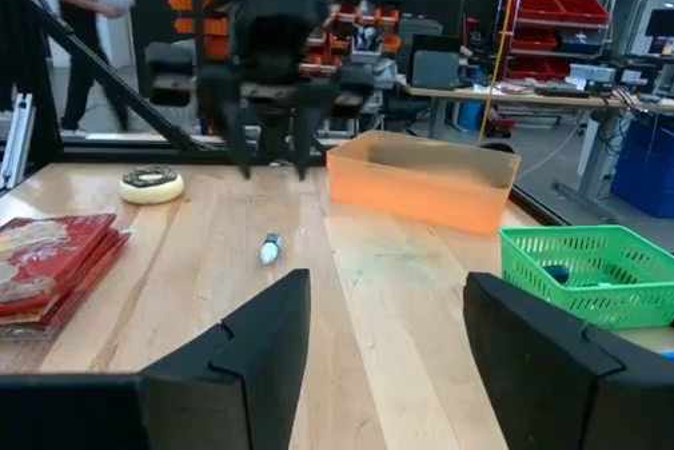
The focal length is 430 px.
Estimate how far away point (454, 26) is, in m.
3.521
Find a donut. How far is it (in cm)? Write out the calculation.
Pixel: (150, 184)
Edges: (120, 184), (183, 184)
Apparent span = 183 − 120 = 63 px
Actual span ≈ 8.1 cm
Distance from the camera = focal length × actual span ÷ apparent span = 430 × 8.1 ÷ 63 = 55.3 cm
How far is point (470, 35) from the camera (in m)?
3.472
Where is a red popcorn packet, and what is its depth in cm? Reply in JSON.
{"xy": [8, 275], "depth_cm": 33.9}
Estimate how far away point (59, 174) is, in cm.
66.4
